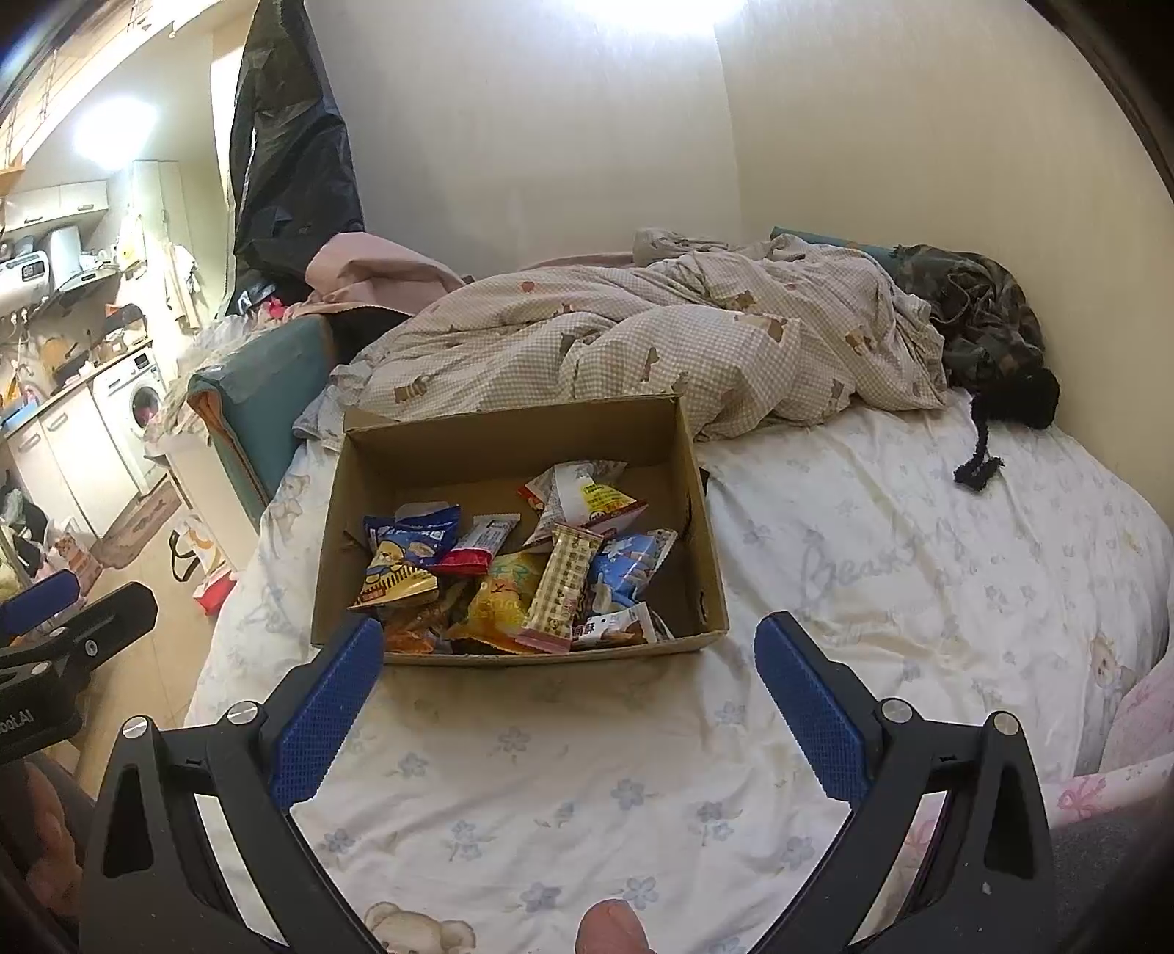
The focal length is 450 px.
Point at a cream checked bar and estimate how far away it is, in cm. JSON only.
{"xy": [566, 588], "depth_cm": 30.8}
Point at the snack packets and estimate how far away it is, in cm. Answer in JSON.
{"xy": [514, 573], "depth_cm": 32.9}
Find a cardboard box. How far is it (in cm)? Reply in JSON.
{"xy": [705, 544], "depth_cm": 29.2}
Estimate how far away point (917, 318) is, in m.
0.54
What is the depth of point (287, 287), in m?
0.89
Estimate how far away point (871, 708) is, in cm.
6.4
